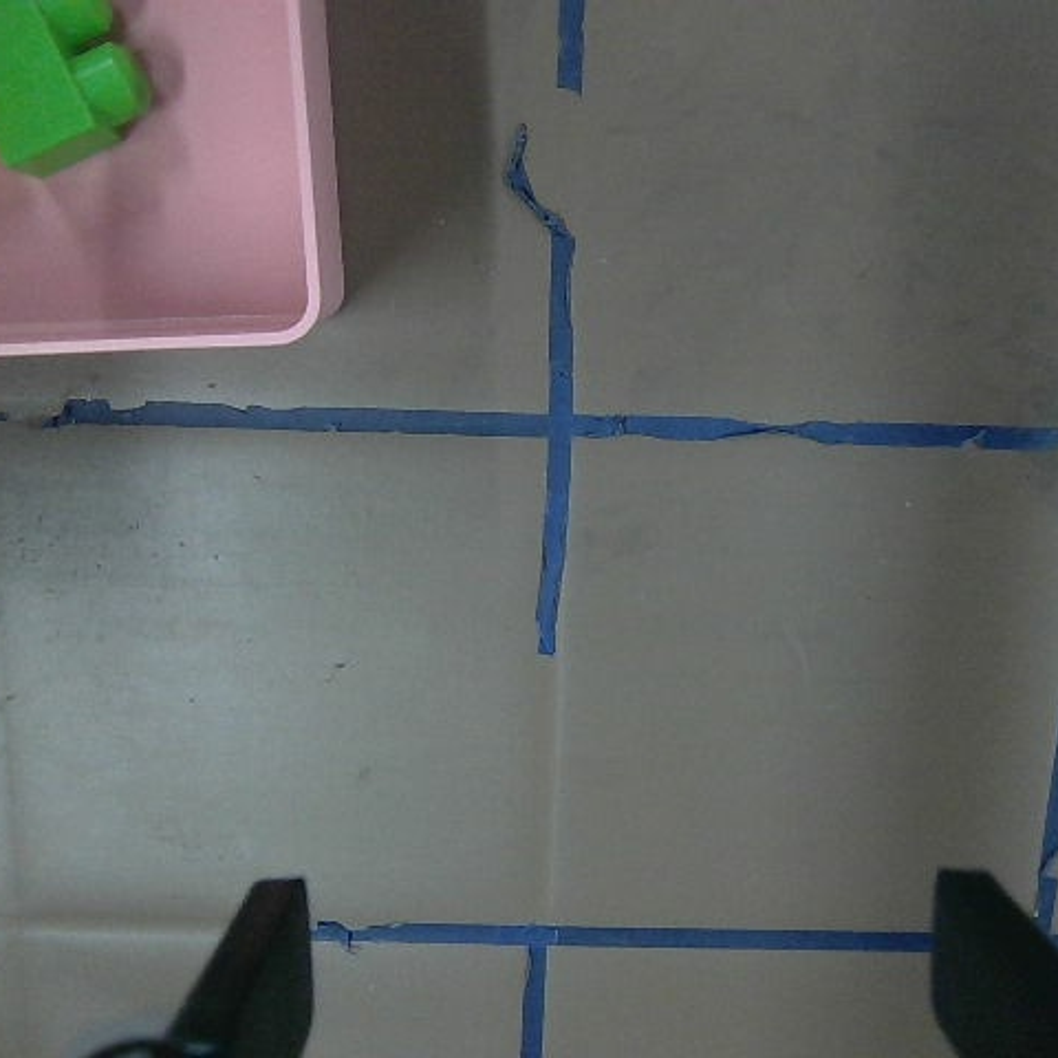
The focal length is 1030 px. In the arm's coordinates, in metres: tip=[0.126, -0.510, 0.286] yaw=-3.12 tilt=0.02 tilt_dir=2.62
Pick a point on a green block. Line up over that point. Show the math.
Green block: at (27, 78)
Spot straight below the gripper: (557, 580)
Offset right in the picture ≈ -0.193 m
Offset up in the picture ≈ 0.201 m
Picture right, in the arm's axes = (cos(yaw), sin(yaw)) = (cos(-3.12), sin(-3.12)) = (-1.000, -0.022)
Picture up, in the arm's axes = (-sin(yaw), cos(yaw)) = (0.022, -1.000)
Move = offset right × picture right + offset up × picture up = -0.193 × (-1.000, -0.022) + 0.201 × (0.022, -1.000) = (0.197, -0.197) m
Target = tip + move = (0.126, -0.510) + (0.197, -0.197) = (0.323, -0.707) m
Length of the move = √(0.197² + (-0.197)²) = 0.279 m
Lined up already (within 0.02 m)? 0.279 ≥ 0.02, so no
